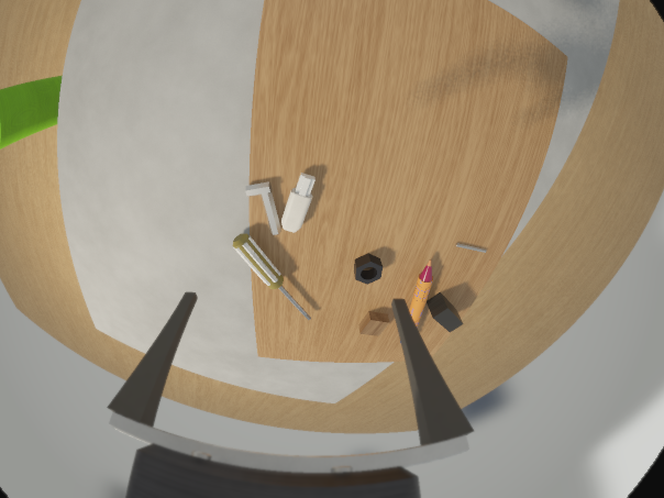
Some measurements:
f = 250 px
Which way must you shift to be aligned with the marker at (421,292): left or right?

Right

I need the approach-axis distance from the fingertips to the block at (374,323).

10.3 centimetres

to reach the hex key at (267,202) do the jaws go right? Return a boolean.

False

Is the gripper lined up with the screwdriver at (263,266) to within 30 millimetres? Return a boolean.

False

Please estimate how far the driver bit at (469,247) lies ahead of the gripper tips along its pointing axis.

11.6 centimetres

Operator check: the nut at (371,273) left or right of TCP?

Right

